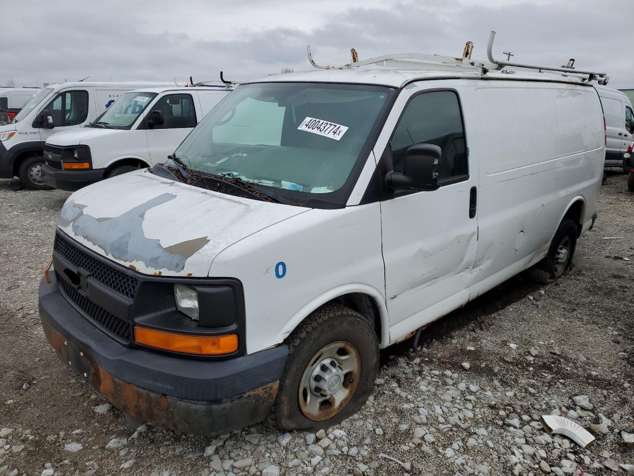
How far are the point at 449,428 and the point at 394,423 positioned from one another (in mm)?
340

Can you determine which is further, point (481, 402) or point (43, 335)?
point (43, 335)

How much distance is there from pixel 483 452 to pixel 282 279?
1.58m

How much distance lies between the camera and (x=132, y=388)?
7.95ft

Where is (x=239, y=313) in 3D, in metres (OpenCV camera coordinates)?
(-0.36, 0.35, 2.34)

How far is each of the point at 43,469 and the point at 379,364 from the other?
7.26 feet

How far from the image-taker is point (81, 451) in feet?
9.40

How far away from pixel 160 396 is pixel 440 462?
1570 mm

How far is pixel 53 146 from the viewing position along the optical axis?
27.6ft

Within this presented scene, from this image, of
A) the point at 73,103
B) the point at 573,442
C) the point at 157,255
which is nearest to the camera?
the point at 157,255

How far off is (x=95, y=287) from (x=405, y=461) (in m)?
1.93

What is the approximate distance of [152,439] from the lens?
9.66 feet

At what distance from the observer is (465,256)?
3643 millimetres

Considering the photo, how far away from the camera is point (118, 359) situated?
96.6 inches

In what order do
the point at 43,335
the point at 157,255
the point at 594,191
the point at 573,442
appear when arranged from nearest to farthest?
1. the point at 157,255
2. the point at 573,442
3. the point at 43,335
4. the point at 594,191

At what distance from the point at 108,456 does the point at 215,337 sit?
1140 mm

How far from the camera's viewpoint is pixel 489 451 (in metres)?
2.89

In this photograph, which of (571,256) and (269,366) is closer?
(269,366)

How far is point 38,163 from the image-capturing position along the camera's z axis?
1082 cm

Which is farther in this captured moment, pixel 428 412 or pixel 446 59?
pixel 446 59

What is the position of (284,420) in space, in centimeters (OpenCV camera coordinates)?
(-18, 98, 272)

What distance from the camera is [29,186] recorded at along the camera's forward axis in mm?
10859

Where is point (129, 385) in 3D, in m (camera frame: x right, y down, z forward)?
(-0.91, 0.71, 2.43)
